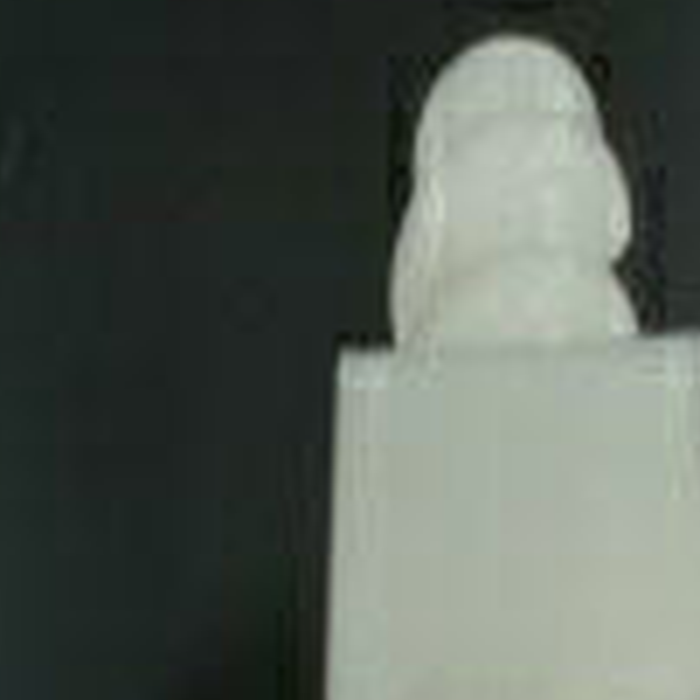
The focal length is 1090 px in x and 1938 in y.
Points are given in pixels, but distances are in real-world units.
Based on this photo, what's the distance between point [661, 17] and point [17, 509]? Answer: about 12.6 cm
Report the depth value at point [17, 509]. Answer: about 19.6 cm
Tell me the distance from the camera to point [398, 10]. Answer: about 20.1 cm
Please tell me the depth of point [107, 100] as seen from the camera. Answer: about 20.1 cm
